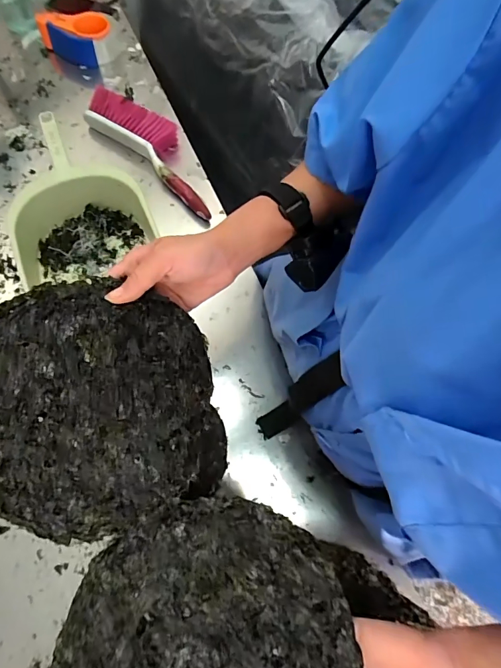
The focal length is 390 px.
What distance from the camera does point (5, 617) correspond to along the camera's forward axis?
0.488 metres

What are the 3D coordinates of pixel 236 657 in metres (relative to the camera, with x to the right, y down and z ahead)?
(-0.013, 0.205, 0.278)

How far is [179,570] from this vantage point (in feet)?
0.978

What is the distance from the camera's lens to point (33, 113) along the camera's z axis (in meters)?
0.707

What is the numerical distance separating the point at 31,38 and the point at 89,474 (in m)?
0.981

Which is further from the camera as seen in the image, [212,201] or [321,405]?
[212,201]

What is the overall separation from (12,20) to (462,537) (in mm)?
1171

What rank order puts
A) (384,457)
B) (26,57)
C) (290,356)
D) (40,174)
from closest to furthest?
1. (384,457)
2. (290,356)
3. (40,174)
4. (26,57)

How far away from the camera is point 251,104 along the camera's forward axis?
0.727 m

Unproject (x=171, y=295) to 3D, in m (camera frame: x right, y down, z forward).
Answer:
(-0.074, -0.038, 0.350)

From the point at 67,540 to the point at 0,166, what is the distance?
2.277 ft

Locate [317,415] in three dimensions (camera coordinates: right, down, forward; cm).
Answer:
(6.6, 8.2, 43.7)

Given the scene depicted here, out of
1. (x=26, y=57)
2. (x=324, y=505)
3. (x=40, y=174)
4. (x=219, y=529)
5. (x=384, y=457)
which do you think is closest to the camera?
(x=384, y=457)

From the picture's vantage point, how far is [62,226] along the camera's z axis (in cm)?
61.7

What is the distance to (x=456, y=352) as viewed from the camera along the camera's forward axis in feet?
0.710

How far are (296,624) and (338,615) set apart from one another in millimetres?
29

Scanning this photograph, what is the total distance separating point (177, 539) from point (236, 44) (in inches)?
32.21

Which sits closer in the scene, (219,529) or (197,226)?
(219,529)

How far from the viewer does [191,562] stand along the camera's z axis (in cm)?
30.1

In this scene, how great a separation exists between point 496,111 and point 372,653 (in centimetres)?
34.4

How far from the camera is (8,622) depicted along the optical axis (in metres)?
0.487

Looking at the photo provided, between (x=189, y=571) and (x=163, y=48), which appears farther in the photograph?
(x=163, y=48)

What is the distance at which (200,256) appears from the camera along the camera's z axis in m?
0.312
